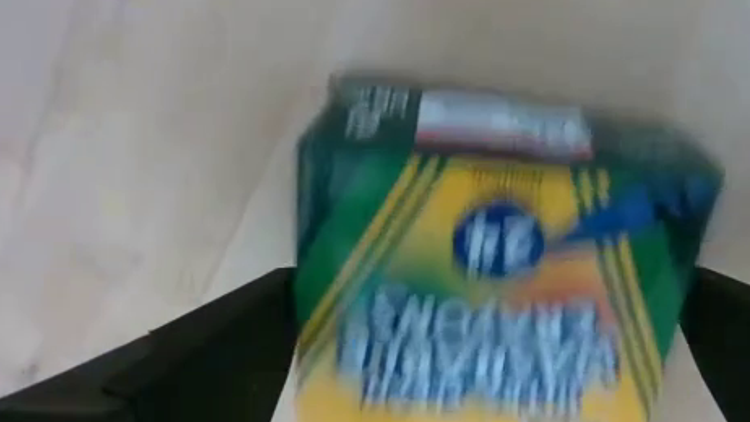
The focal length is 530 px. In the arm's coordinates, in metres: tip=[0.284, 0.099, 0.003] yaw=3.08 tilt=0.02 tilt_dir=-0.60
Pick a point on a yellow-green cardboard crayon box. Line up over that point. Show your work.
Yellow-green cardboard crayon box: at (502, 213)
Spot straight below the gripper: (492, 292)
Error right in the image ≈ 0.001 m
Error up in the image ≈ 0.024 m
Image right, in the arm's axes = (cos(yaw), sin(yaw)) = (cos(3.08), sin(3.08)) = (-0.998, 0.062)
Image up, in the arm's axes = (-sin(yaw), cos(yaw)) = (-0.062, -0.998)
Move = error right · image right + error up · image up = 0.001 · (-0.998, 0.062) + 0.024 · (-0.062, -0.998) = (-0.002, -0.024) m
Target = tip + move = (0.284, 0.099) + (-0.002, -0.024) = (0.282, 0.075) m
Distance to move = √((-0.002)² + (-0.024)²) = 0.024 m
Lined up to begin with (within 0.02 m)? 0.024 ≥ 0.02, so no
